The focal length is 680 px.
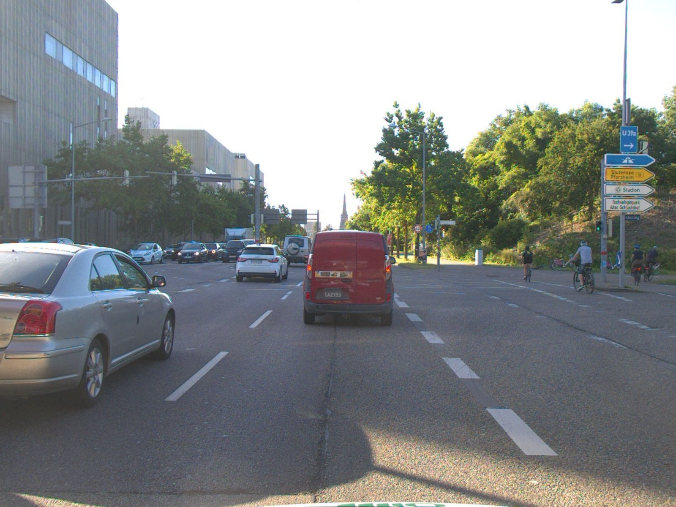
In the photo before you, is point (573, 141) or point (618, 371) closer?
point (618, 371)

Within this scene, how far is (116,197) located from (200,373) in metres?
56.1

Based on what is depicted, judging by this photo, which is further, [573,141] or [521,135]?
[521,135]

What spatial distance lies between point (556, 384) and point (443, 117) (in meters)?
46.8

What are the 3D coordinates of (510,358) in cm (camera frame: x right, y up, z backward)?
(241, -139, -947)

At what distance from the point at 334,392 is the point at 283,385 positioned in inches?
26.4

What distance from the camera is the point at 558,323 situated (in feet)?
44.8

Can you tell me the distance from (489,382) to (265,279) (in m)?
19.4

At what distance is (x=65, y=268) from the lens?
6046 mm

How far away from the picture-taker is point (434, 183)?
53.9 metres

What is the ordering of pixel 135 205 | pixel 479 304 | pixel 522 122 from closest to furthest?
pixel 479 304
pixel 135 205
pixel 522 122

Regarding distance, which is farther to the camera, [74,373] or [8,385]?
[74,373]

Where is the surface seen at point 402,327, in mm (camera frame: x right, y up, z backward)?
(1181, -1301, -12518)

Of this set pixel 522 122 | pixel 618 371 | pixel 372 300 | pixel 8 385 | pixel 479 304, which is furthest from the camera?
pixel 522 122

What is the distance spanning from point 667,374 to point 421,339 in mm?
3835

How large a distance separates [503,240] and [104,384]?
54990 millimetres

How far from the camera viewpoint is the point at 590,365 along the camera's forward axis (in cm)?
900

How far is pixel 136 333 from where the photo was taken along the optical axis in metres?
7.57

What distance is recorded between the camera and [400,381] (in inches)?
301

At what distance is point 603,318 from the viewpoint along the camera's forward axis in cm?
1484

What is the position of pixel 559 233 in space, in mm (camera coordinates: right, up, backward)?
(17349, 1520, -52943)

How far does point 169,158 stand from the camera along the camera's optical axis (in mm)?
75585

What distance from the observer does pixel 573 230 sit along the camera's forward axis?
51.5m
